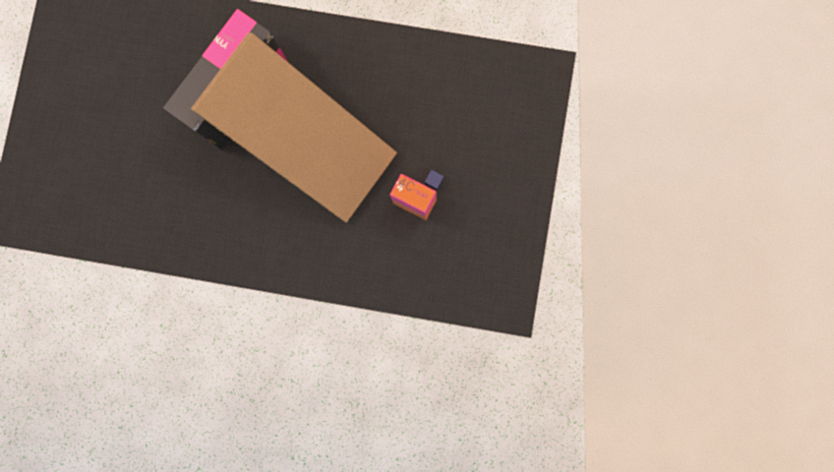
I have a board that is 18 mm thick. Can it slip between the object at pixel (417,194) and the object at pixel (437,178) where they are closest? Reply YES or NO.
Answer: NO.
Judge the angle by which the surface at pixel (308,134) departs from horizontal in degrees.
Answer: Around 32 deg.
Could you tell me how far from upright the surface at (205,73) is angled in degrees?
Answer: Around 90 deg.
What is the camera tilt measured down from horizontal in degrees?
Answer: Around 84 deg.
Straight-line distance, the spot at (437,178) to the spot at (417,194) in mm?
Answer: Around 69 mm.
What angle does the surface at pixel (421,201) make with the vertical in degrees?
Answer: Around 90 deg.
